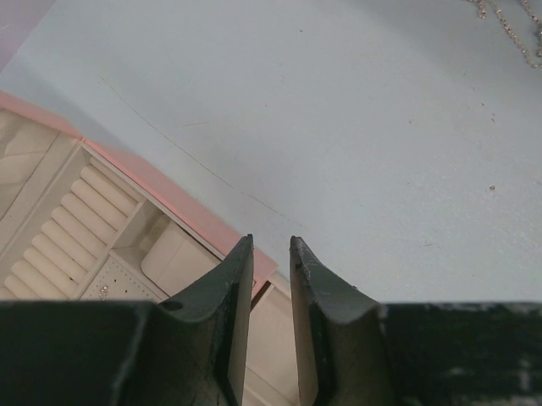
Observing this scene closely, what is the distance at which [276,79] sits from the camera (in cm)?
30.5

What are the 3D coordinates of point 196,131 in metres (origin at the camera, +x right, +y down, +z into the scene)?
(-0.074, -0.071, 0.315)

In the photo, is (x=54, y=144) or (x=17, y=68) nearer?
(x=54, y=144)

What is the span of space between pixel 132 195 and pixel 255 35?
0.615 ft

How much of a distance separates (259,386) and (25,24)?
42.3 cm

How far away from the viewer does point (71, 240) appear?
0.837ft

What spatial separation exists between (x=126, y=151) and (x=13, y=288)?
0.462 ft

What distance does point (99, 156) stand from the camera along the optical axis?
9.44 inches

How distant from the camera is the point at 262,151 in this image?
0.997ft

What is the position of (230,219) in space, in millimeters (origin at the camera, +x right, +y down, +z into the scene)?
(-40, 13, 306)

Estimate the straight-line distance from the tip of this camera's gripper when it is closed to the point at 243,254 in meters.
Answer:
0.03

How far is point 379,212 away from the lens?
28.6 cm

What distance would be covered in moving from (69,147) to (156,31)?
0.16m

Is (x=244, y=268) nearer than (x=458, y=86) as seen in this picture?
Yes

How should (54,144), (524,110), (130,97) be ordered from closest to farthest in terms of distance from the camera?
(54,144)
(524,110)
(130,97)

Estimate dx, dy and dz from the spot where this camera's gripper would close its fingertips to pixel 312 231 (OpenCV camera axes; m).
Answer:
(0.036, 0.005, 0.144)

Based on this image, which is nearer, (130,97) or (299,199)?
(299,199)

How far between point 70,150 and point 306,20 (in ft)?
0.75

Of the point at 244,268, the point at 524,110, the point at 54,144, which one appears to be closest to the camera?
the point at 244,268

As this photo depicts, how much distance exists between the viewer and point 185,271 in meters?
0.23

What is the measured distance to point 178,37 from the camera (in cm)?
32.1

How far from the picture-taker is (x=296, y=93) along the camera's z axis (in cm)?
30.1

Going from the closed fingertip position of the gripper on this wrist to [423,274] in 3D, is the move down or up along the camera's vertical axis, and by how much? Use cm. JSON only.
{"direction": "down", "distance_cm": 4.1}

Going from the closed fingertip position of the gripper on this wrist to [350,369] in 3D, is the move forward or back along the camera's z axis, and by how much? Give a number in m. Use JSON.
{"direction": "back", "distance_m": 0.095}

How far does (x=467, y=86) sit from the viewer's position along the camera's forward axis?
279mm

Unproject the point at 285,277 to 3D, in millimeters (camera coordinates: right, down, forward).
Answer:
(11, 64, 295)

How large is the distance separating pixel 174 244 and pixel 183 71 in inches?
7.11
